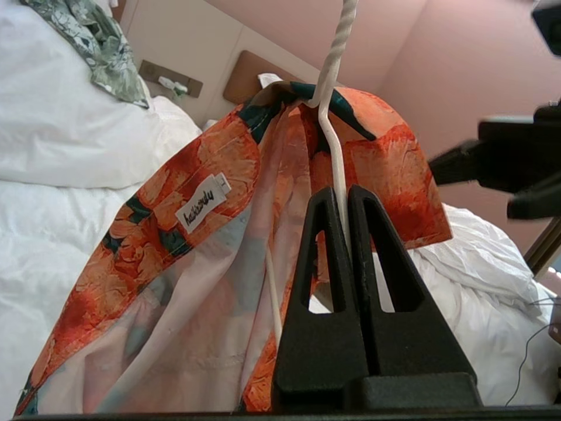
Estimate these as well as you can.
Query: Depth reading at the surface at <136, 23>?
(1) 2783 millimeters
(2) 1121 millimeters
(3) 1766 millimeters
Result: 3
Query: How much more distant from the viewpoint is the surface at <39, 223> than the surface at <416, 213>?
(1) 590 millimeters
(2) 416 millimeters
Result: 1
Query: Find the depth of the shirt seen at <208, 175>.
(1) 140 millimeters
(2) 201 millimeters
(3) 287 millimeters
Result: 2
